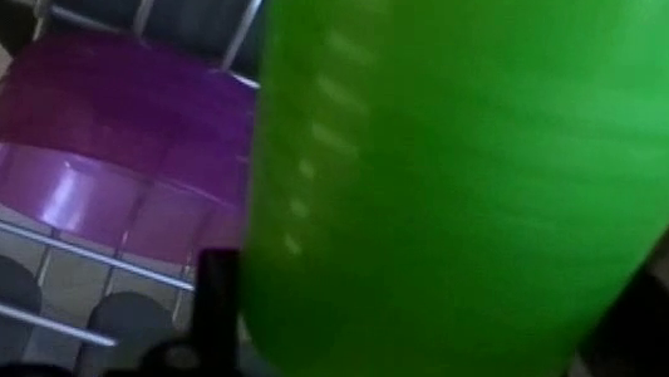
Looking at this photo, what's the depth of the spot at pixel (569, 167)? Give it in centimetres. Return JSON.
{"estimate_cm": 11.1}
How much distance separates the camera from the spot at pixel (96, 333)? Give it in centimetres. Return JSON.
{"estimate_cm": 35.8}
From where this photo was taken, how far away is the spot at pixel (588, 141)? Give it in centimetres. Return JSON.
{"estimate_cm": 10.8}
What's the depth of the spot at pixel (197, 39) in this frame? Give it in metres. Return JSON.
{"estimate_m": 0.331}
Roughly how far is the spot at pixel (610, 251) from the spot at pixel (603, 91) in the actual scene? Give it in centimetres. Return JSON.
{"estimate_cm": 2.9}
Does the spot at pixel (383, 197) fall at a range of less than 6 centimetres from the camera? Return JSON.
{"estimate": false}
